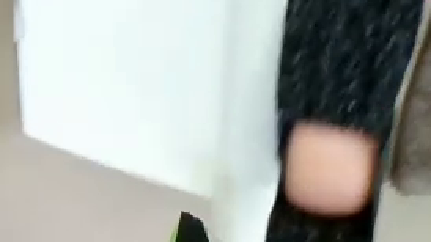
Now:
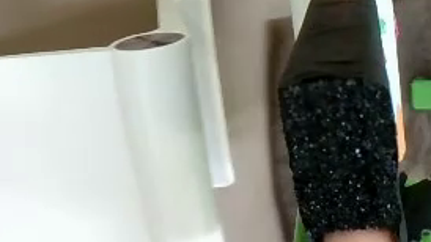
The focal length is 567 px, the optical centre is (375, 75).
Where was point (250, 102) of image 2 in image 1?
hidden
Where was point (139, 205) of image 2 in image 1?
[218, 78]
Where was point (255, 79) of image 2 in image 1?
out of view
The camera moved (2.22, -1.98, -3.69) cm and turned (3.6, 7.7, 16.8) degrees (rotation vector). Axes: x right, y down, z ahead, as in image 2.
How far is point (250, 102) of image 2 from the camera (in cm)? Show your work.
Same point in image 1: hidden, so can't triangulate
Depth by eye ~ 32.4 cm
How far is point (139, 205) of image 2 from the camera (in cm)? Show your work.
Same point in image 1: (218, 78)
Lens distortion: too large to triangulate
Depth by eye ~ 18.8 cm
